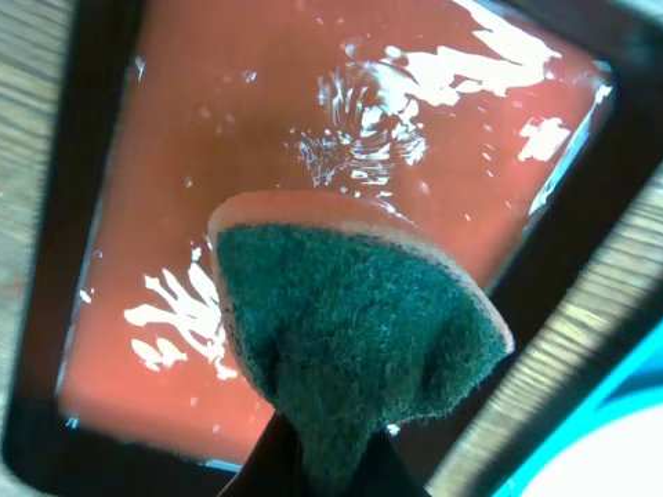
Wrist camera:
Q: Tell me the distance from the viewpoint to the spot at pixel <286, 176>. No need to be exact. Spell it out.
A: seven inches
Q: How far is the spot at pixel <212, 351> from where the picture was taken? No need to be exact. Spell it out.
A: nine inches
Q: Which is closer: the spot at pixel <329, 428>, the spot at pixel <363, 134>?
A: the spot at pixel <329, 428>
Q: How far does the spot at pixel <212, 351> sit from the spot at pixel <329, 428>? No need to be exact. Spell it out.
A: six inches
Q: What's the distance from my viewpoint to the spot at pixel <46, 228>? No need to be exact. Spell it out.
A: six inches
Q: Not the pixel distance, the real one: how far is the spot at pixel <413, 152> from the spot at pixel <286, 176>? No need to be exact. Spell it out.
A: two inches
